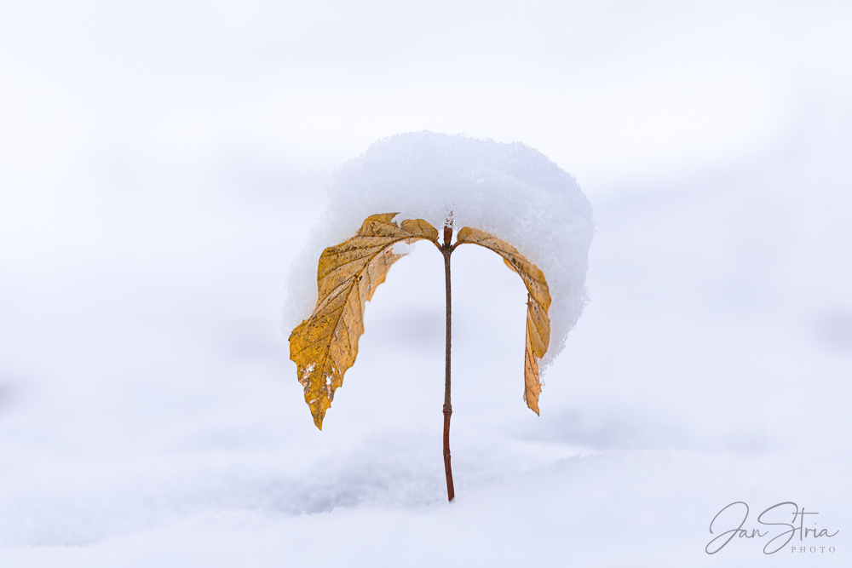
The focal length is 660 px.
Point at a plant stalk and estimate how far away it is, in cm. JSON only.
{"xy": [446, 369], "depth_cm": 18.9}
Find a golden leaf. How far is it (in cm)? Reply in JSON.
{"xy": [346, 305], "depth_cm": 20.1}
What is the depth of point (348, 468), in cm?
23.4
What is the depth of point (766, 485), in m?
0.18
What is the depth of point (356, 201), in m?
0.18
